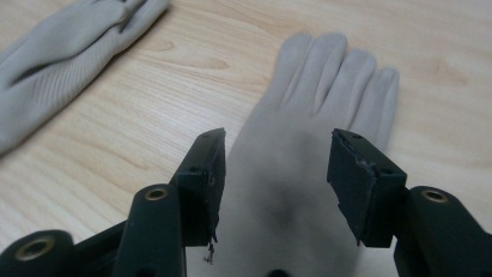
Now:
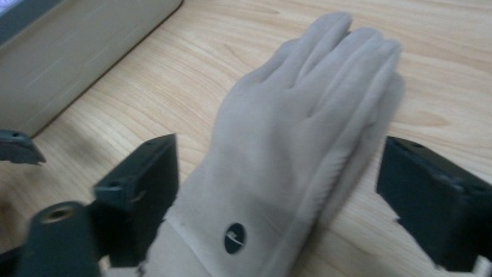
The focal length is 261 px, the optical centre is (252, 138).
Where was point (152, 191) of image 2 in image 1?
on the gripper
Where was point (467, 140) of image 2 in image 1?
[237, 78]
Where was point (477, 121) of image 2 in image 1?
[248, 65]
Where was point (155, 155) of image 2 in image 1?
on the gripper
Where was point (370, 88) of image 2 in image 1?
moved
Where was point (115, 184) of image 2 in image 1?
on the gripper
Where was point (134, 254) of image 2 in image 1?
on the gripper
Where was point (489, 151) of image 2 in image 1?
[249, 85]
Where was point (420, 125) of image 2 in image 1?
[208, 68]
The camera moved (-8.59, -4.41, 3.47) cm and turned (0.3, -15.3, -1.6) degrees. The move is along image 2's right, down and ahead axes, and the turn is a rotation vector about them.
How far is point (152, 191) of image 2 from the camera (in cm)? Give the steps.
In image 1: it moves with the camera, so can't triangulate
Depth by eye ≈ 7.5 cm
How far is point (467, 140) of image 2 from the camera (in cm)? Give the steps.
In image 1: (237, 78)
Lens distortion: small
Without the rotation = (237, 78) rotated by (-0.3, 15.3, 1.6) degrees = (309, 79)
Shift in x = 309 − 467 = -158 px
Pixels from centre = 309 − 252 = 57 px
Depth = (focal length × move right − pixels from centre × move ahead) / shift = (261 × (-8.59) − 57 × 3.47) / (-158) = (-2241.99 − 197.79) / (-158) = -2439.78 / (-158) = 15.4 cm
